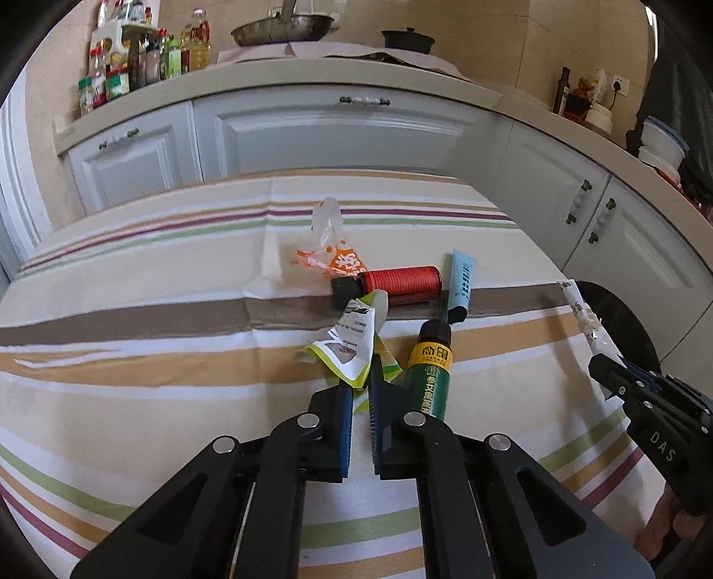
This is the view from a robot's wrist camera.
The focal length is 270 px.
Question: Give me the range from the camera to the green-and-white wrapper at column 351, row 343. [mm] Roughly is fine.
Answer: roughly 125 mm

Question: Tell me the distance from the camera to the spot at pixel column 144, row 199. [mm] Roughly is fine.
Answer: roughly 278 mm

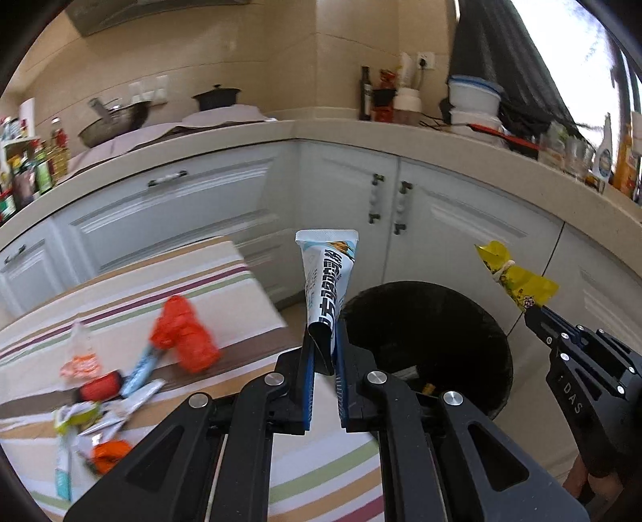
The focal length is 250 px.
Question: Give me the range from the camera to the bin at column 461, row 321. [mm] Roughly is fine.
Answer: roughly 378 mm

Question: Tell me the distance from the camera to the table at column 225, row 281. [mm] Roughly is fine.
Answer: roughly 301 mm

